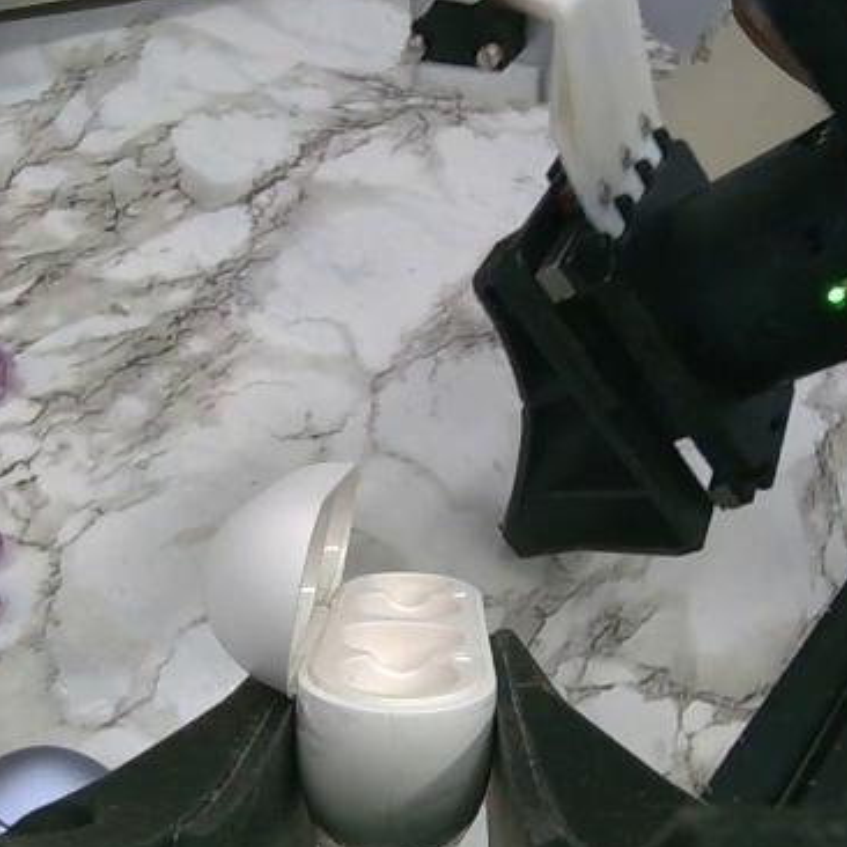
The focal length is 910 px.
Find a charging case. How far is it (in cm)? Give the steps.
Position in the image: (383, 656)
Opposite edges: (277, 484), (462, 829)
Apparent size = √((462 - 277)² + (829 - 484)²) = 391 px
True size ≈ 4.6 cm
Depth = focal length × true size / apparent size = 910 × 4.6 / 391 = 10.7 cm
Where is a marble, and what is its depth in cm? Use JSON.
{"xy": [193, 197], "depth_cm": 38.4}
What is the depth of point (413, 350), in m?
0.38
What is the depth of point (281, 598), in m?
0.10
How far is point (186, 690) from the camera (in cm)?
27.3
